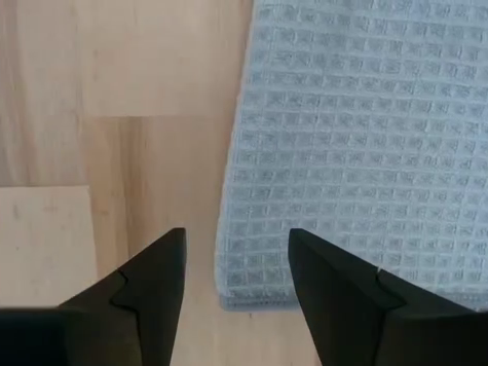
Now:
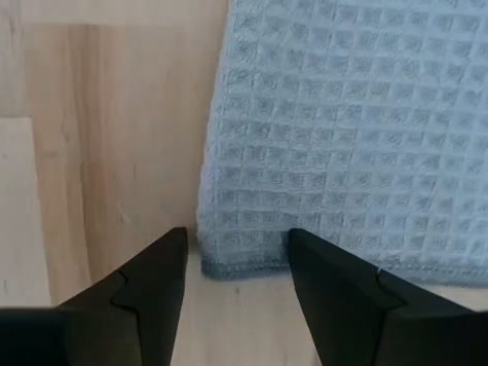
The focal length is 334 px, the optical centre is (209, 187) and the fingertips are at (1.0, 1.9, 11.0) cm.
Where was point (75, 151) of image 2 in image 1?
[122, 209]
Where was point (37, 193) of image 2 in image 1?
[93, 241]
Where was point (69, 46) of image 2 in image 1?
[119, 135]
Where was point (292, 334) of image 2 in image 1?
[300, 357]
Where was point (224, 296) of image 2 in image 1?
[239, 323]
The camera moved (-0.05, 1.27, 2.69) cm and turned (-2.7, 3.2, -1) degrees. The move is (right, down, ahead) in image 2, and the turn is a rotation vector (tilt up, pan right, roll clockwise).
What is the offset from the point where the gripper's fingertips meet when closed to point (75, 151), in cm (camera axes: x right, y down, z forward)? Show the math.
Match in image 1: (122, 209)
Lens distortion: small
Without the rotation = (122, 209) rotated by (2.7, -3.2, 1) degrees = (102, 192)
Parallax in y = 192 - 151 = 41 px
Pixels from centre = 192 - 187 = 5 px
Depth = (focal length * move down - pixels from centre * move ahead) / parallax = (334 * 1.27 - 5 * 2.69) / 41 = (424.18 - 13.45) / 41 = 410.73 / 41 = 10.0 cm
Right of the camera = (x - centre x) * depth / focal length = (75 - 209) * 10.0 / 334 = -4.0 cm
Down from the camera = (y - centre y) * depth / focal length = (151 - 187) * 10.0 / 334 = -1.1 cm
Offset = (right, down, depth) - fingertips = (-4.0, -1.1, 10.0) - (1.0, 1.9, 11.0) = (-5.0, -3.0, -1.0) cm
Between the fingers? no
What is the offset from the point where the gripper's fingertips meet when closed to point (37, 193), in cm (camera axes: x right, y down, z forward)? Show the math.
Match in image 1: (93, 241)
Lens distortion: small
Without the rotation = (93, 241) rotated by (2.7, -3.2, 1) degrees = (72, 224)
Parallax in x = 72 - 37 = 35 px
Pixels from centre = 72 - 209 = -137 px
Depth = (focal length * move right - pixels from centre * move ahead) / parallax = (334 * (-0.05) - (-137) * 2.69) / 35 = (-16.7 - (-368.53)) / 35 = 351.83 / 35 = 10.1 cm
Right of the camera = (x - centre x) * depth / focal length = (37 - 209) * 10.1 / 334 = -5.2 cm
Down from the camera = (y - centre y) * depth / focal length = (193 - 187) * 10.1 / 334 = 0.2 cm
Offset = (right, down, depth) - fingertips = (-5.2, 0.2, 10.1) - (1.0, 1.9, 11.0) = (-6.2, -1.7, -0.9) cm
Between the fingers? no
